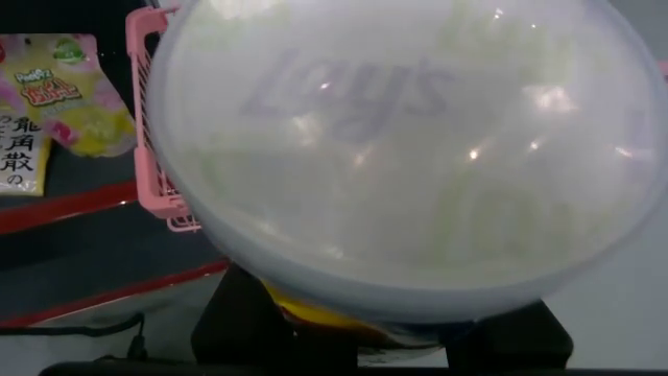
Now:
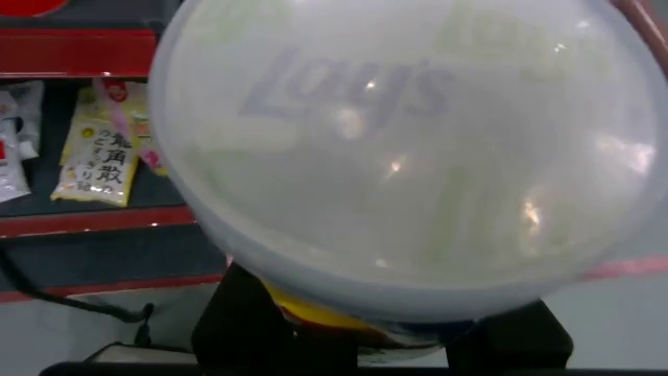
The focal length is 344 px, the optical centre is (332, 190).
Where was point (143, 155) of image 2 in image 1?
[51, 131]
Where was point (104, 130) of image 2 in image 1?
[4, 116]
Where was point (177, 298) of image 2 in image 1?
[148, 311]
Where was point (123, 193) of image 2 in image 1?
[37, 182]
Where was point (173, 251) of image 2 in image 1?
[133, 259]
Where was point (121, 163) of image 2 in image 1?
[29, 148]
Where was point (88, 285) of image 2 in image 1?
[38, 316]
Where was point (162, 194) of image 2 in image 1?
[86, 177]
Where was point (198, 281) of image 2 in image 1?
[167, 287]
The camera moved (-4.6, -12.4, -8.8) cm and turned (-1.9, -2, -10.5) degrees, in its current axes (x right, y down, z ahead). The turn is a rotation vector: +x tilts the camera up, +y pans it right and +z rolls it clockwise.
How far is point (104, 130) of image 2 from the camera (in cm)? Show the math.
In image 1: (4, 116)
Lens distortion: small
Corrected for the turn = (4, 116) rotated by (1.9, 2, 10.5) degrees = (42, 50)
Parallax in y = 50 − 130 = -80 px
Pixels from centre = 50 − 190 = -140 px
Depth = (focal length × move down − pixels from centre × move ahead) ÷ parallax = (344 × (-12.4) − (-140) × (-8.8)) ÷ (-80) = (-4265.6 − 1232) ÷ (-80) = -5497.6 ÷ (-80) = 68.7 cm
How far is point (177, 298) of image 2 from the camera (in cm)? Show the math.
In image 1: (148, 311)
Lens distortion: small
Corrected for the turn = (148, 311) rotated by (1.9, 2, 10.5) degrees = (147, 263)
Parallax in y = 263 − 298 = -35 px
Pixels from centre = 263 − 190 = 73 px
Depth = (focal length × move down − pixels from centre × move ahead) ÷ parallax = (344 × (-12.4) − 73 × (-8.8)) ÷ (-35) = (-4265.6 − (-642.4)) ÷ (-35) = -3623.2 ÷ (-35) = 103.5 cm
